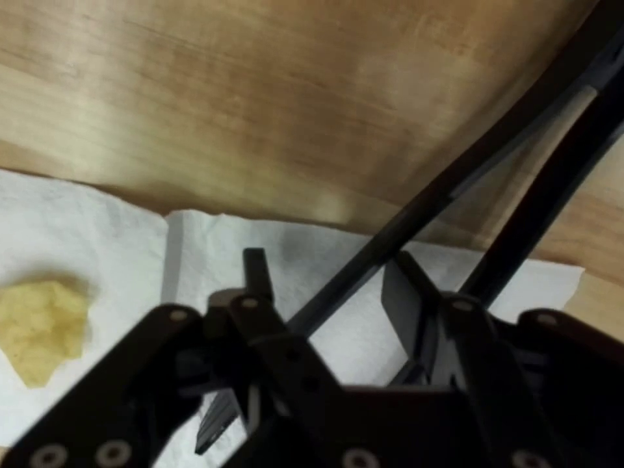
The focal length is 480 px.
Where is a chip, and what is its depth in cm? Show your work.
Location: (36, 327)
Edge pixels: (13, 283), (77, 358)
Size in the image = √((77 − 13)² + (358 − 283)²) = 99 px
Real size ≈ 4.1 cm
Distance from the camera = focal length × real size / size in the image = 480 × 4.1 / 99 = 19.9 cm
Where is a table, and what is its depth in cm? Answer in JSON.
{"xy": [216, 117], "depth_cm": 16.4}
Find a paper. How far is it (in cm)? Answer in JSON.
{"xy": [125, 273], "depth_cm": 19.1}
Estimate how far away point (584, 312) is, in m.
0.182
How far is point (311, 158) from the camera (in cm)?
16.7
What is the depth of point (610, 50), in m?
0.137
